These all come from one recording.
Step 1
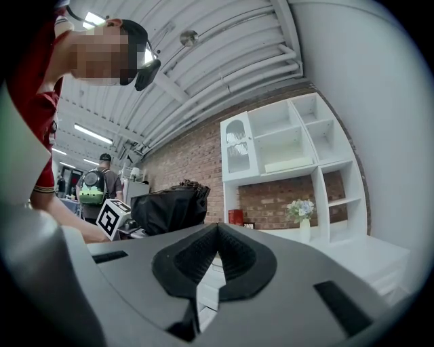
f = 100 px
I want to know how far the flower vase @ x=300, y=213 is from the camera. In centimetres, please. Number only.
51

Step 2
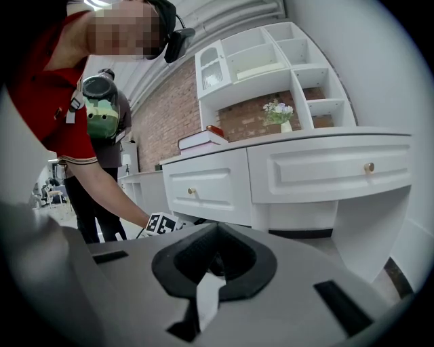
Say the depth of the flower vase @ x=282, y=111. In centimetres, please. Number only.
49

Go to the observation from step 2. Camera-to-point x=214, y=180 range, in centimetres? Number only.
31

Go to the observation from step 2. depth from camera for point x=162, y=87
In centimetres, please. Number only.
150

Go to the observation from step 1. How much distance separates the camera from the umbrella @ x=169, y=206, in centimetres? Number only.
17

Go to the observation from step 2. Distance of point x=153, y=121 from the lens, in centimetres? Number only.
166

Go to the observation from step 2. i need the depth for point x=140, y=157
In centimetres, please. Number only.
206

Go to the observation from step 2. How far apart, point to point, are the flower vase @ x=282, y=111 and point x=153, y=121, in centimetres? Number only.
207

